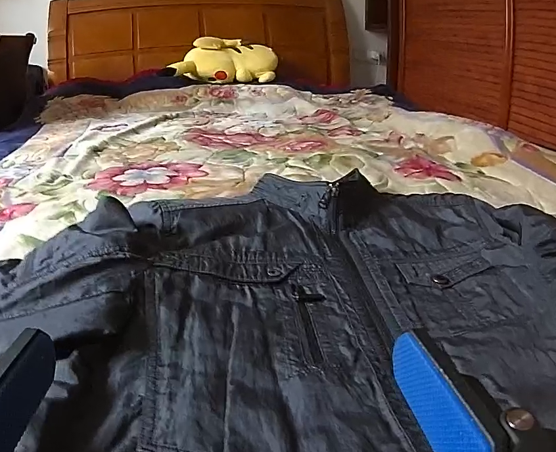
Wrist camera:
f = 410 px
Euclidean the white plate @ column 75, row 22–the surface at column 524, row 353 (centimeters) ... Not visible
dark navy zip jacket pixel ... column 266, row 338
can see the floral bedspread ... Yes
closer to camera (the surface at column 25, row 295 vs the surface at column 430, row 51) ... surface at column 25, row 295
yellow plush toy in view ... Yes
